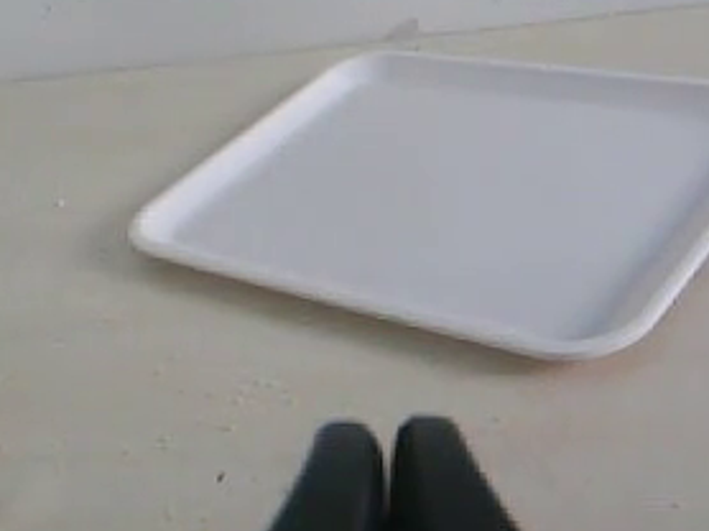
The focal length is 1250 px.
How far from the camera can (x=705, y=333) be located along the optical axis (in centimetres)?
43.7

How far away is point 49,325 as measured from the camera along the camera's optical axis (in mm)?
548

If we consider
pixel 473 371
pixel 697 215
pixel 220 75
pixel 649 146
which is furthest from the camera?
pixel 220 75

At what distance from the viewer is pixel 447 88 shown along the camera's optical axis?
64.0cm

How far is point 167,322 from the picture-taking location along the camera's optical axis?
1.723 feet

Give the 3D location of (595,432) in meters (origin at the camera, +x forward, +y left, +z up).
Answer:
(0.411, -0.078, -0.054)

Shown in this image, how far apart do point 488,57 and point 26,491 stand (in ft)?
1.102

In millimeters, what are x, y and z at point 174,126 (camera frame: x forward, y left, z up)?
(685, 98, 76)

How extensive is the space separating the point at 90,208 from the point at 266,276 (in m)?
0.148

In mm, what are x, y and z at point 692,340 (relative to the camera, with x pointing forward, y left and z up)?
(435, -117, -26)

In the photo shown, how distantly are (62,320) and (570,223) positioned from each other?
0.220m

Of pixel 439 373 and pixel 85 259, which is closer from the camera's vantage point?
pixel 439 373

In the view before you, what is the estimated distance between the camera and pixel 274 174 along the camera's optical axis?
606 mm

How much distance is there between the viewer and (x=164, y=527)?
1.394ft

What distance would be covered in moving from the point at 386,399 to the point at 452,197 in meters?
0.128

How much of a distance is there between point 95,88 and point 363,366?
35.9 centimetres

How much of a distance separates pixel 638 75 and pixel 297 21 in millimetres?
216

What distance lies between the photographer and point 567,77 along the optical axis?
60.6 cm

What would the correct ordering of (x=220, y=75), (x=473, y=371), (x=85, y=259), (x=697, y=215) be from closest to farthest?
(x=473, y=371)
(x=697, y=215)
(x=85, y=259)
(x=220, y=75)

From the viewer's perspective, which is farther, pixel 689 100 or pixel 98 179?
pixel 98 179

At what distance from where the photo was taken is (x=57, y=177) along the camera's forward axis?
66.9 centimetres

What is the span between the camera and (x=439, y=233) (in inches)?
20.69

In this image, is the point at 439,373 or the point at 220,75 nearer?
the point at 439,373
